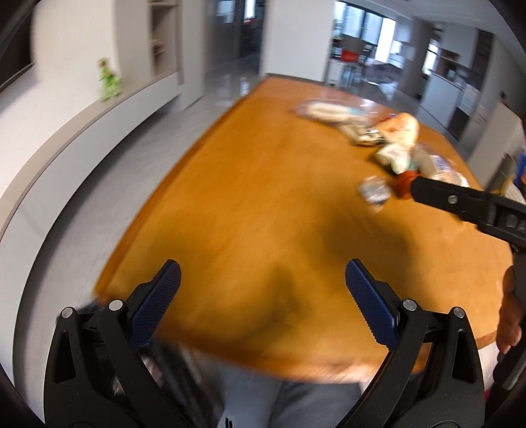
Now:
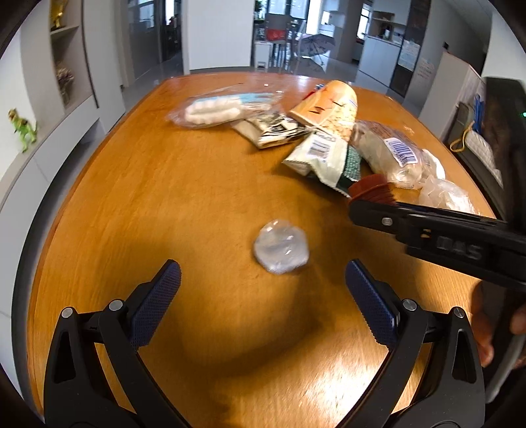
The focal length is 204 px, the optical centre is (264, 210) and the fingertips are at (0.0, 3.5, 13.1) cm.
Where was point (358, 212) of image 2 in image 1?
[421, 189]
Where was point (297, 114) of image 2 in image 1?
[379, 129]
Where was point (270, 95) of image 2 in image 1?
[366, 113]
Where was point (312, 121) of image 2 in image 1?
[389, 136]
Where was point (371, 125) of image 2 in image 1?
[424, 147]
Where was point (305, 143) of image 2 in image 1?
[387, 147]
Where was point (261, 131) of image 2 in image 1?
[359, 133]
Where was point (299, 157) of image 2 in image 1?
[385, 154]
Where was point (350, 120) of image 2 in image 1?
[411, 141]
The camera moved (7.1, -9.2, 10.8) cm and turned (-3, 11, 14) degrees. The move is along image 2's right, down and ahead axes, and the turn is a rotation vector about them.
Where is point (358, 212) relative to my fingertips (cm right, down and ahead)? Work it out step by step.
Match in image 1: (421, 189)
Lens distortion: too large to triangulate
Estimated depth: about 12.7 cm
Right of the camera: about 6.4 cm
Down from the camera: about 0.1 cm
Offset = (right, down, depth) - fingertips = (6.4, 0.1, 12.7) - (0.0, 3.5, 13.1) = (6.4, -3.4, -0.4) cm
Would the fingertips close on that exact spot? no
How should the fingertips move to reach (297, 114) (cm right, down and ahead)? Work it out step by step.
Match in image 1: (379, 129)
Lens distortion: too large to triangulate
Estimated depth: about 25.8 cm
Right of the camera: about 4.6 cm
Down from the camera: about -13.4 cm
Offset = (right, down, depth) - fingertips = (4.6, -13.4, 25.8) - (0.0, 3.5, 13.1) = (4.6, -16.9, 12.7) cm
Would the fingertips close on that exact spot? no
